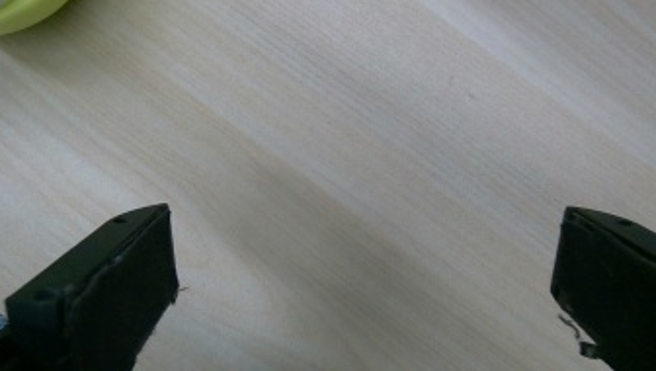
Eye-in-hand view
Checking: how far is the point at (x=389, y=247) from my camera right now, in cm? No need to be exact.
16
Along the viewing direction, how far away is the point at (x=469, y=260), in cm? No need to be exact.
16
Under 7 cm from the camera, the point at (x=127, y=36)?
no
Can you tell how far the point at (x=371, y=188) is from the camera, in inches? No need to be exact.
6
